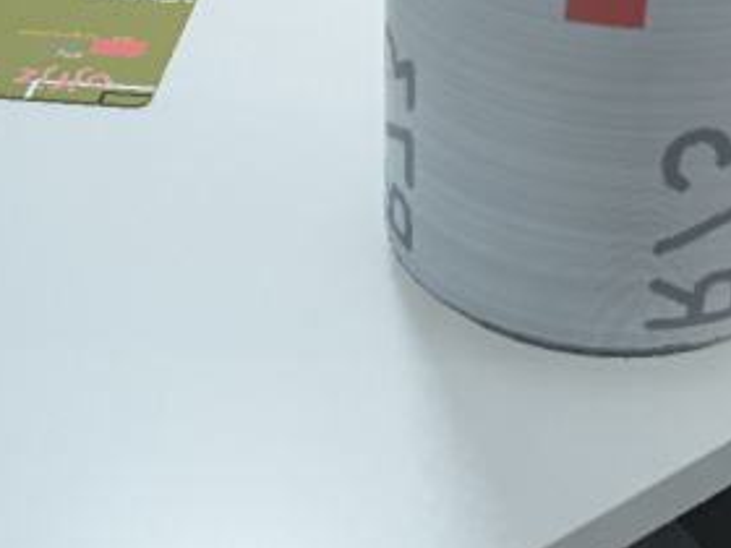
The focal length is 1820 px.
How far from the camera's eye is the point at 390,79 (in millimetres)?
279

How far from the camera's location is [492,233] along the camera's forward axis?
0.27 m

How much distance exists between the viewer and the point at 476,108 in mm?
259

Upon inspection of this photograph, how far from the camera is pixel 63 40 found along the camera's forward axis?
360mm

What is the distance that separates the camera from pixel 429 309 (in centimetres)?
28.9
